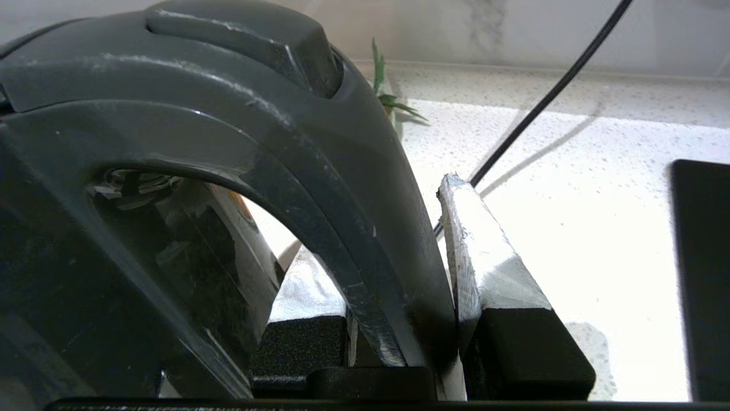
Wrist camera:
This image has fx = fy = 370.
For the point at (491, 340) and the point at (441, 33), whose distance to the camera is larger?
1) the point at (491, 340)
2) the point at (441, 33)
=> 2
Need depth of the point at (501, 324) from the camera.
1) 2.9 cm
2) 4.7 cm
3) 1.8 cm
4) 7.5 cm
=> 4
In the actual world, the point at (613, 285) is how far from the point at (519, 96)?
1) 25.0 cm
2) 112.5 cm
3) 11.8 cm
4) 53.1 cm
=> 1
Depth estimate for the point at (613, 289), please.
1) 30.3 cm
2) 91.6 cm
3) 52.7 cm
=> 1
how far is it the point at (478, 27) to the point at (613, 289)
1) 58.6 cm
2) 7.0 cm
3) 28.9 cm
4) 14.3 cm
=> 3
